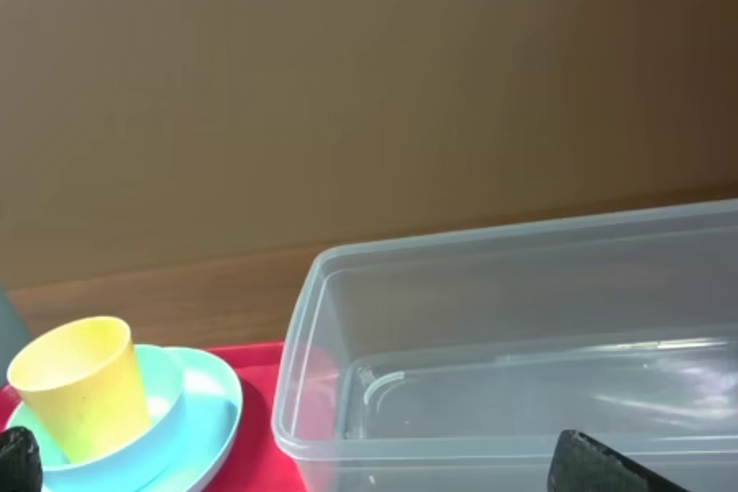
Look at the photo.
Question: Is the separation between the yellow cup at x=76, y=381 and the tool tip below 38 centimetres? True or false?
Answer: true

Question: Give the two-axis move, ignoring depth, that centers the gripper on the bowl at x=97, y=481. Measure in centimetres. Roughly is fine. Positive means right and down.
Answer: -11, 17

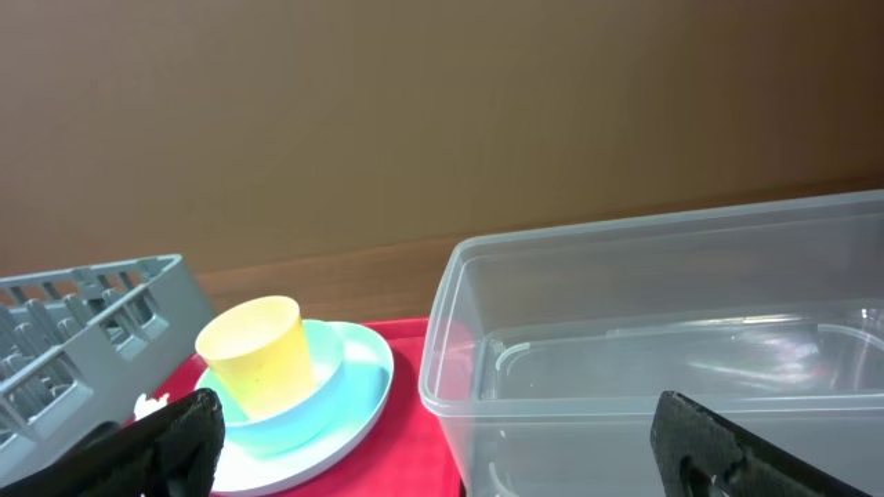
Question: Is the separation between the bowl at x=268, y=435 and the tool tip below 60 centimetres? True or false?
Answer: true

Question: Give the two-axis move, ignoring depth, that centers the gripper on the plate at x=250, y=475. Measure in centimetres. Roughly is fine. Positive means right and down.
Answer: -13, 20

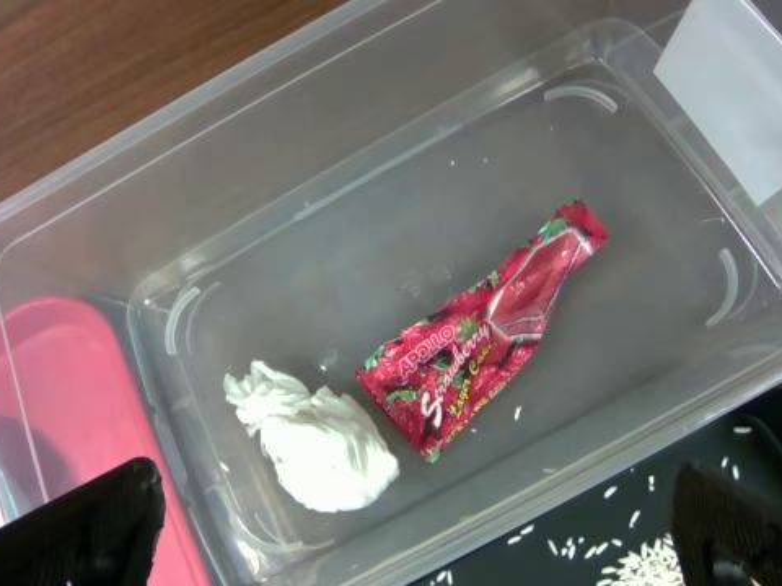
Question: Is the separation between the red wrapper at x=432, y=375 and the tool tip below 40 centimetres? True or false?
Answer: true

